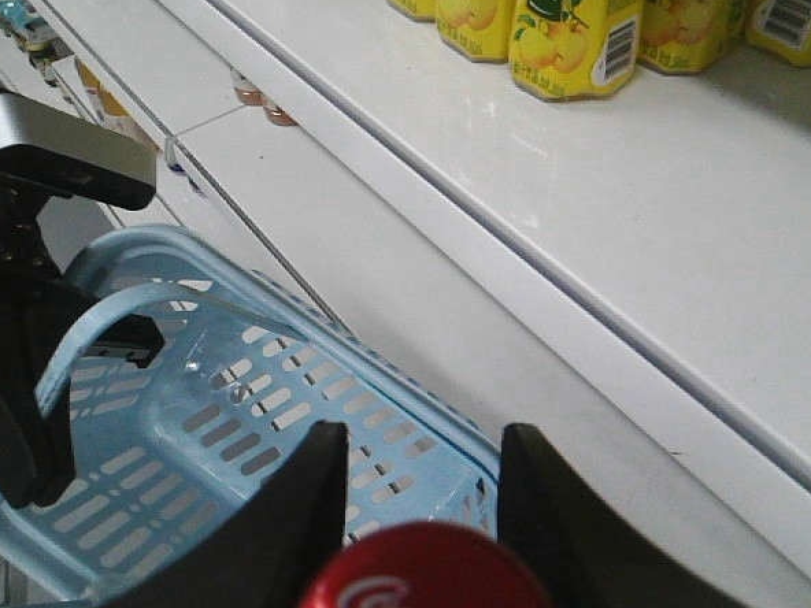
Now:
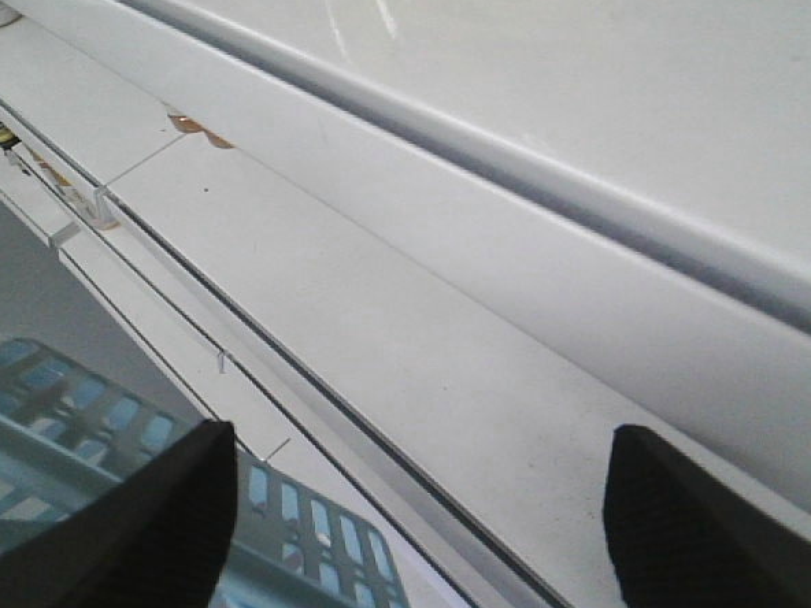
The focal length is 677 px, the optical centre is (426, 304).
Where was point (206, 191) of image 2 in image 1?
[261, 158]
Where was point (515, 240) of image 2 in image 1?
[506, 267]
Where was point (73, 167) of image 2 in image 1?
[146, 112]
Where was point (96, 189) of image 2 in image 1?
[167, 137]
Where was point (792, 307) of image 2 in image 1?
[600, 314]
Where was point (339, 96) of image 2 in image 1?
[432, 177]
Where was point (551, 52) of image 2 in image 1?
[537, 183]
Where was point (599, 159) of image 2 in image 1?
[546, 242]
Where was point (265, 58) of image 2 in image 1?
[393, 143]
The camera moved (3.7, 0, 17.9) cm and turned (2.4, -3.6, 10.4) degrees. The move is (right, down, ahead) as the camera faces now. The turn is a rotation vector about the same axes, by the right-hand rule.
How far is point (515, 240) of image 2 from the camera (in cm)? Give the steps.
Match in image 1: (506, 267)
Lens distortion: small
Without the rotation = (506, 267) rotated by (-2.4, 3.6, -10.4) degrees = (544, 277)
Disparity in y = 277 - 240 = 37 px
Pixels from centre = 277 - 304 = -27 px
Depth = (focal length · move down - pixels from centre · move ahead) / disparity = (677 · 0 - (-27) · 17.9) / 37 = (0 - (-483.3)) / 37 = 483.3 / 37 = 13.1 cm
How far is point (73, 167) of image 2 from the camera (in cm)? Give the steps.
Match in image 1: (146, 112)
Lens distortion: small
Without the rotation = (146, 112) rotated by (-2.4, 3.6, -10.4) degrees = (171, 194)
Disparity in x = 171 - 73 = 98 px
Pixels from centre = 171 - 426 = -255 px
Depth = (focal length · move right - pixels from centre · move ahead) / disparity = (677 · 3.7 - (-255) · 17.9) / 98 = (2504.9 - (-4564.5)) / 98 = 7069.4 / 98 = 72.1 cm
